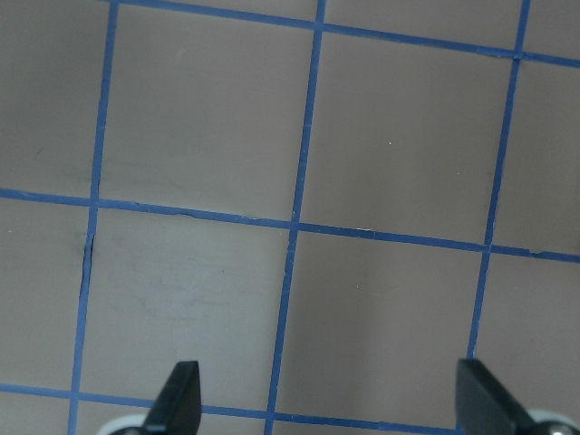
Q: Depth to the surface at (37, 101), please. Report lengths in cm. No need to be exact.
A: Its depth is about 49 cm.
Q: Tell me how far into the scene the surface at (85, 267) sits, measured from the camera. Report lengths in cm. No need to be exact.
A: Roughly 50 cm from the viewpoint.
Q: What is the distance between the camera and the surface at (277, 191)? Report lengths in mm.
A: Somewhere near 506 mm.
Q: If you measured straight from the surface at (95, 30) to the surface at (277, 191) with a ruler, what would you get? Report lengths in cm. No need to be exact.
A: approx 28 cm
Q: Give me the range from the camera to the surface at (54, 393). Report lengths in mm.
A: 509 mm from the camera.
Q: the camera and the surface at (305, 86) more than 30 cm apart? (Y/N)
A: Y
